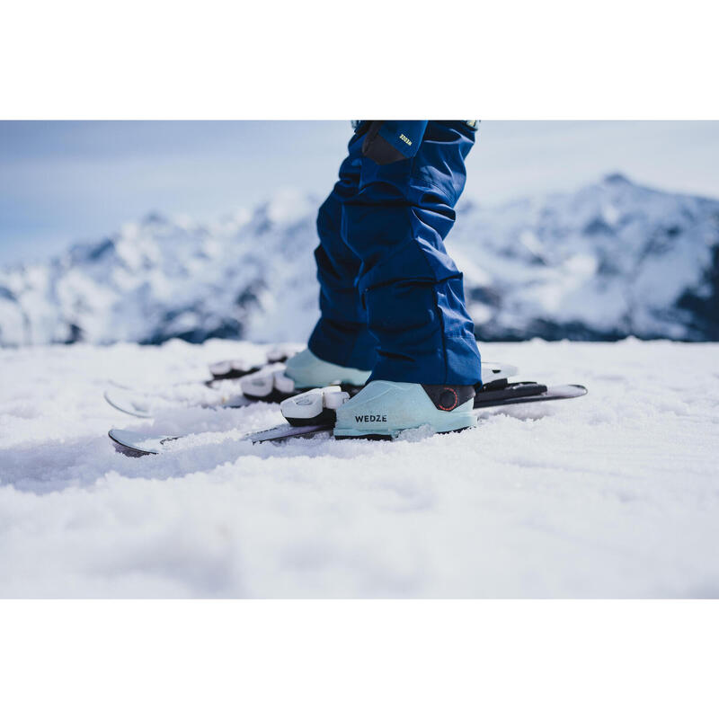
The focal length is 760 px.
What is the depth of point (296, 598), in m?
0.949
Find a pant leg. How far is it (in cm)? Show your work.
Pixel: (413, 261)
Edges: (421, 381), (430, 122)
Span in the image = √((430 − 421)² + (381 − 122)²) = 259 px
Real span ≈ 49.9 cm
Distance = focal length × real span ÷ span in the image = 760 × 49.9 ÷ 259 = 146.4 cm
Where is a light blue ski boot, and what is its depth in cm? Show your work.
Pixel: (404, 410)
Edges: (338, 415), (473, 403)
Span in the image = √((473 − 338)² + (415 − 403)²) = 136 px
Real span ≈ 25.8 cm
Distance = focal length × real span ÷ span in the image = 760 × 25.8 ÷ 136 = 144.2 cm
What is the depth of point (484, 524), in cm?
103.6
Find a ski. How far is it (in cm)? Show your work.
Pixel: (323, 426)
Edges: (115, 448), (586, 390)
Span in the image = √((586 − 115)² + (448 − 390)²) = 475 px
Real span ≈ 94.7 cm
Distance = focal length × real span ÷ span in the image = 760 × 94.7 ÷ 475 = 151.5 cm
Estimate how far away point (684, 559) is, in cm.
95.9
